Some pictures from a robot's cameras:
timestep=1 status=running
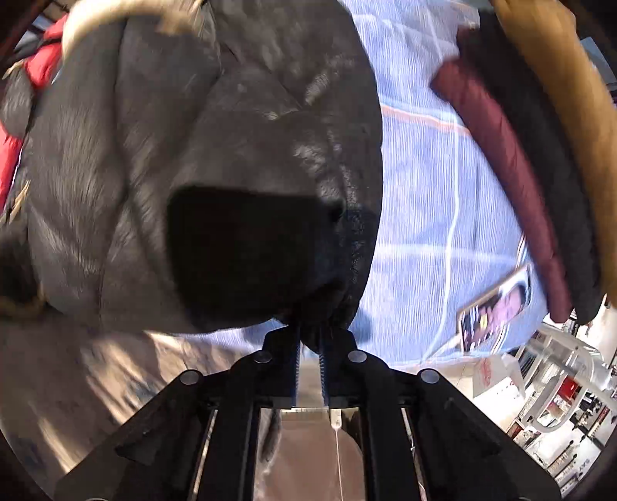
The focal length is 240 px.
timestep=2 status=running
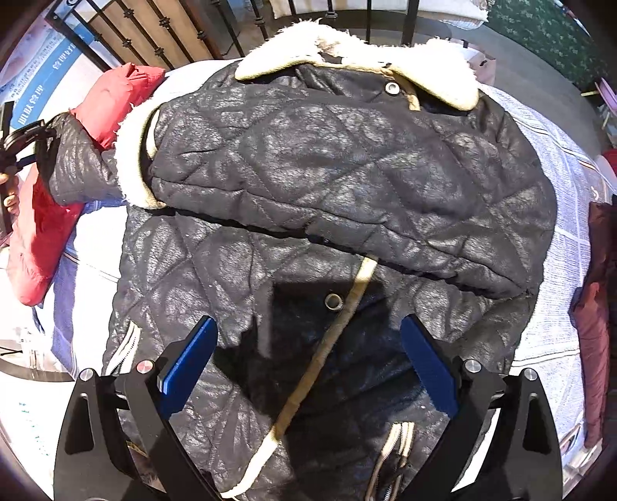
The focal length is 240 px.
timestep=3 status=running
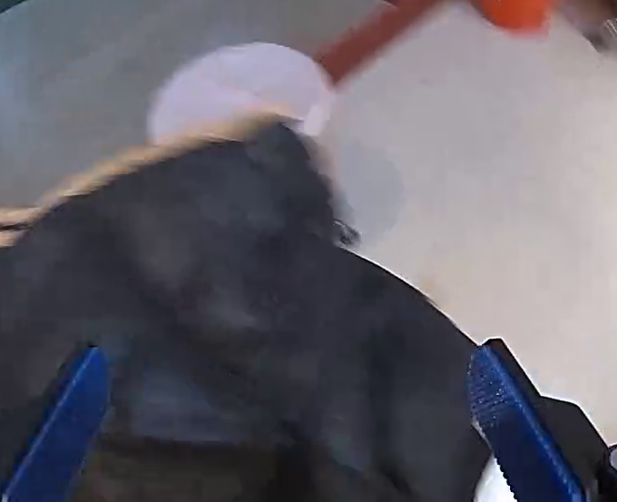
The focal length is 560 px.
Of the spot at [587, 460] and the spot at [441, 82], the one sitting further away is the spot at [441, 82].
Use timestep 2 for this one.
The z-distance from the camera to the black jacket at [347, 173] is 15.2 centimeters.
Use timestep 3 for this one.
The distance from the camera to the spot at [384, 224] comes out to 131.9 centimeters.
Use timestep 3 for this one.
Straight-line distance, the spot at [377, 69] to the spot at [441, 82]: 20.5 centimeters.
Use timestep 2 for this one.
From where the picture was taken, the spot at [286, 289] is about 18.7 centimeters away.
